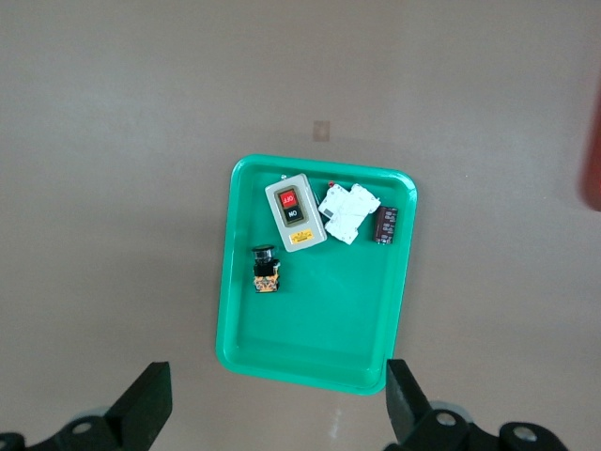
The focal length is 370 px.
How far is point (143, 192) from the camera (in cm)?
57.1
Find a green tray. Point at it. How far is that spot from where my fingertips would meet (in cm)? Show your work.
Where the fingertips would meet: pixel (280, 367), depth ≈ 16.4 cm
Green tray: pixel (309, 329), depth ≈ 56.2 cm
Forward = object depth − fingertip depth = 56.2 − 16.4 = 39.8 cm
Right of the fingertips ≈ 2.0 cm
Down from the fingertips ≈ 9.2 cm
Total distance = √(forward² + right² + down²) = √(39.8² + 2.0² + 9.2²) = 40.9 cm
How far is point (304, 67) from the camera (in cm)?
51.7
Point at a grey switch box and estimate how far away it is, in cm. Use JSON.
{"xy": [293, 214], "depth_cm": 49.2}
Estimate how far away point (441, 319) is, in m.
0.535
